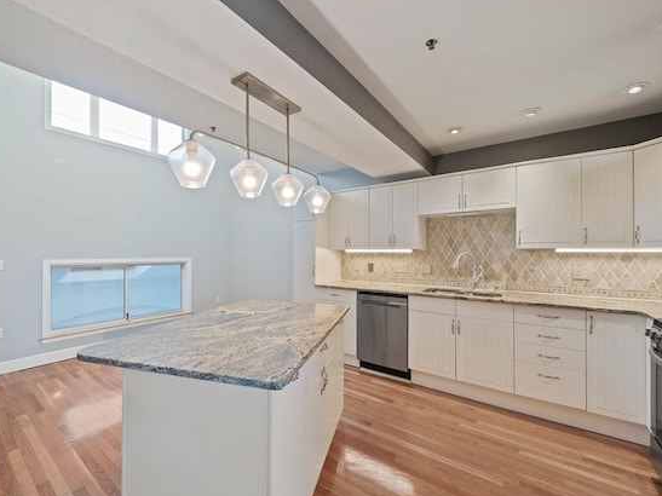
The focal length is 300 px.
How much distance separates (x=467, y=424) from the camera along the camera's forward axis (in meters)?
2.58

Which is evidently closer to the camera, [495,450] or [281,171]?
[495,450]

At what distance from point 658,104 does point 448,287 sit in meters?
2.32

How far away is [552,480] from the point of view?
196 centimetres

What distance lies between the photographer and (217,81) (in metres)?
1.75

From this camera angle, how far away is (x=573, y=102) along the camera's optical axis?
254 cm

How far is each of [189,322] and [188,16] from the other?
164 centimetres

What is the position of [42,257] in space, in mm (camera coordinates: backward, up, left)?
(-3591, -114, 3607)

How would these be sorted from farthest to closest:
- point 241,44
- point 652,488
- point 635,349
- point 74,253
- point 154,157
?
point 154,157 > point 74,253 > point 635,349 > point 652,488 > point 241,44

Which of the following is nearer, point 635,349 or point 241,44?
point 241,44

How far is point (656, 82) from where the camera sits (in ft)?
7.43

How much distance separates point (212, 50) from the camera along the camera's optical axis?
1488 mm

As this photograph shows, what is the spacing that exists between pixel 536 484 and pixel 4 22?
3.78 meters

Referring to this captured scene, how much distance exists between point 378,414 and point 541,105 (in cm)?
294

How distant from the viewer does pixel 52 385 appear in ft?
9.92

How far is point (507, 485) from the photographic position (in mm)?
1901

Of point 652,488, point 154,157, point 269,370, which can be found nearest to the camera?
point 269,370

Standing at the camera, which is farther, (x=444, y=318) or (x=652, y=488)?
(x=444, y=318)

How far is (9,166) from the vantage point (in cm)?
332

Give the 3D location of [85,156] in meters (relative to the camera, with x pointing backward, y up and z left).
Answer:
(-3.94, 1.24, 3.36)

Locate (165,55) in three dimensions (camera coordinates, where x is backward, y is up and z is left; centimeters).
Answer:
(-150, 99, 85)

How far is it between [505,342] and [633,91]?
2.17 meters

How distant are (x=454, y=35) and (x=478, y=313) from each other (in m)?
2.29
